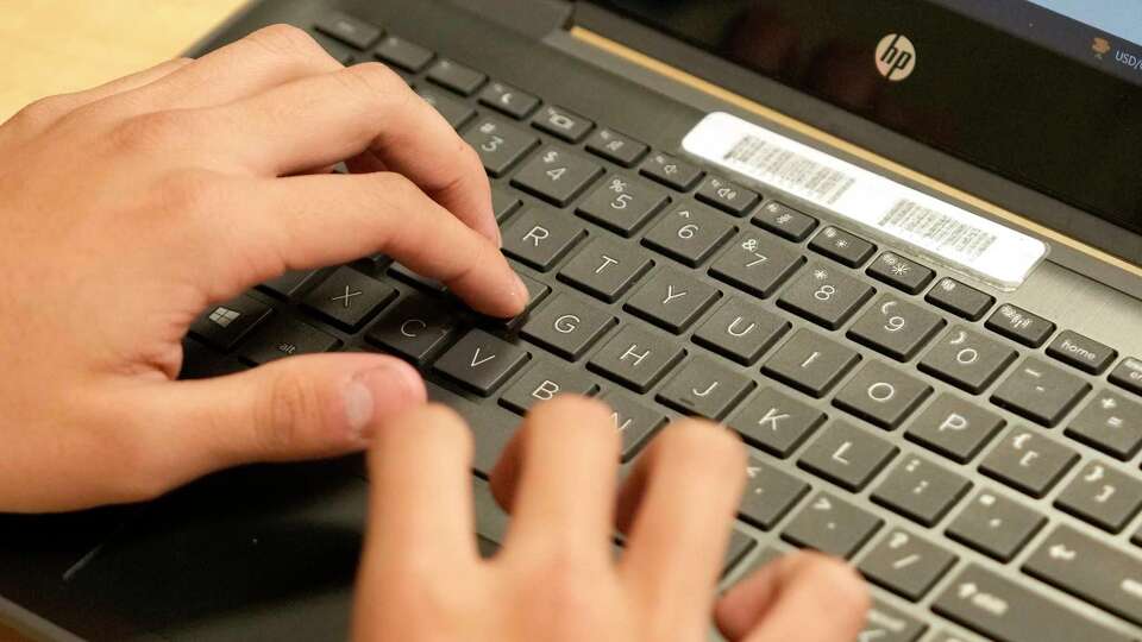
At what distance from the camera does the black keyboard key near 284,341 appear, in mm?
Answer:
565
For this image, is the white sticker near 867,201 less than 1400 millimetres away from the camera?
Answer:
Yes
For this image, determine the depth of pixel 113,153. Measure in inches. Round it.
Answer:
22
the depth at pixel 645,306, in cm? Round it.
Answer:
57
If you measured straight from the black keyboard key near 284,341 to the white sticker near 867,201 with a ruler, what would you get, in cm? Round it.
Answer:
14
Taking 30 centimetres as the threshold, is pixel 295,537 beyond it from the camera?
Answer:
Yes
